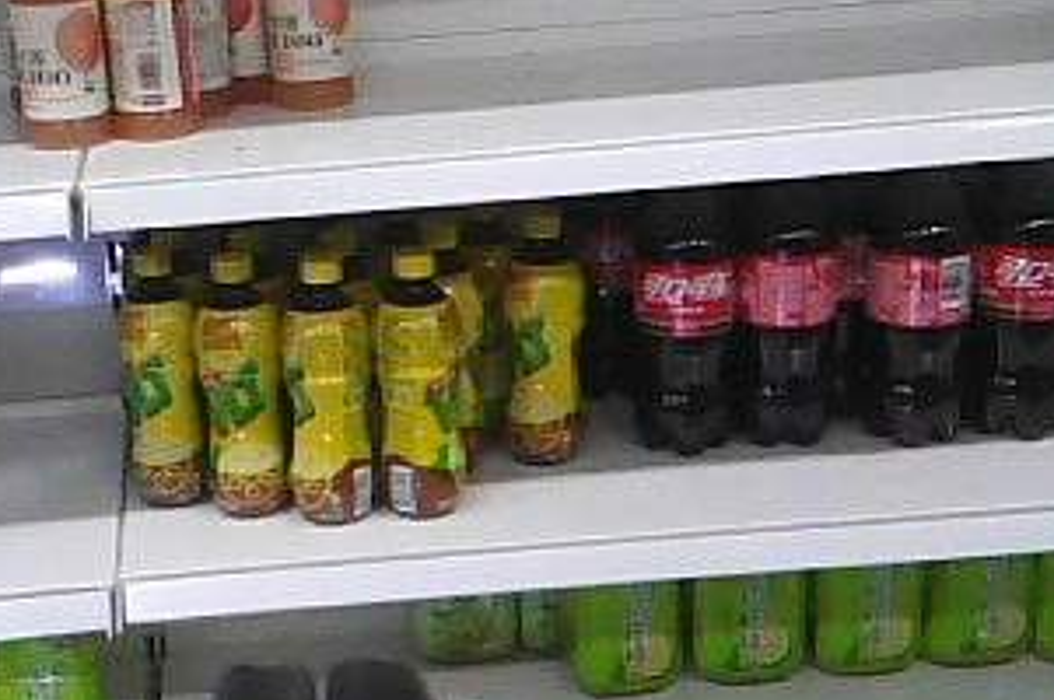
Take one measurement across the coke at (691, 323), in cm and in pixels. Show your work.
Real span ≈ 7.5 cm
Opposite edges: (635, 323), (733, 323)
Span in the image = 733 - 635 = 98 px
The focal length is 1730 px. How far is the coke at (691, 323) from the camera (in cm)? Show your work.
Depth = focal length × real span / span in the image = 1730 × 7.5 / 98 = 132.4 cm
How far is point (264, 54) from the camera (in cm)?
134.4
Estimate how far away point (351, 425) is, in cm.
128.9
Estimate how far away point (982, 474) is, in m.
1.328
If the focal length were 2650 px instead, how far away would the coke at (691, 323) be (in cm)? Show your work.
Depth = focal length × real span / span in the image = 2650 × 7.5 / 98 = 202.8 cm
